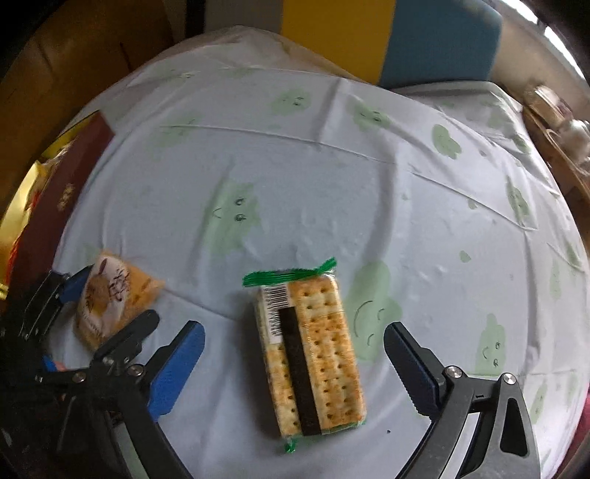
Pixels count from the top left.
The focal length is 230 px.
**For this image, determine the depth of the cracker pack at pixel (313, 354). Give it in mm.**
111mm

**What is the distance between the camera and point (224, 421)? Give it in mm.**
107mm

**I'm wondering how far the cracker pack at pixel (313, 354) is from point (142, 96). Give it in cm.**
46.5cm

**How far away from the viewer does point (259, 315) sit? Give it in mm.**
121mm

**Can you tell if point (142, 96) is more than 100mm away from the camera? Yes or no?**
yes

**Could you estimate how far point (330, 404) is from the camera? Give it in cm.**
10.1cm

